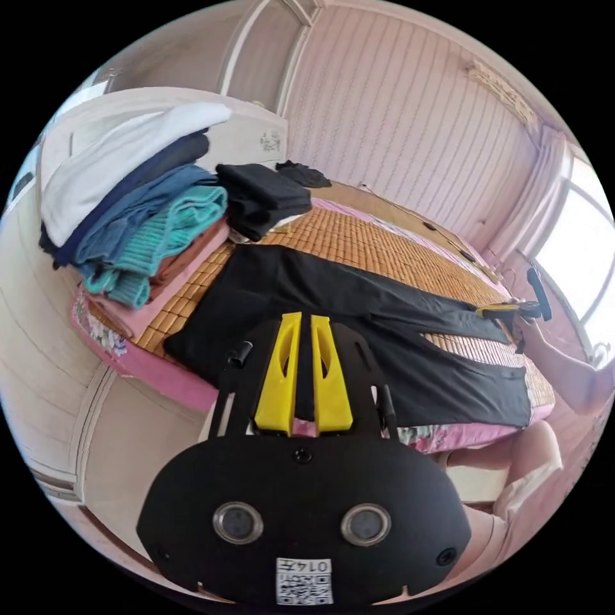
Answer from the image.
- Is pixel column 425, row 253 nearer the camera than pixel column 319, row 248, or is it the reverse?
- pixel column 319, row 248
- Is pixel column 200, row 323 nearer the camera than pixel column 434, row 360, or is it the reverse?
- pixel column 200, row 323
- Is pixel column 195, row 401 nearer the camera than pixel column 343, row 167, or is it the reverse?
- pixel column 195, row 401
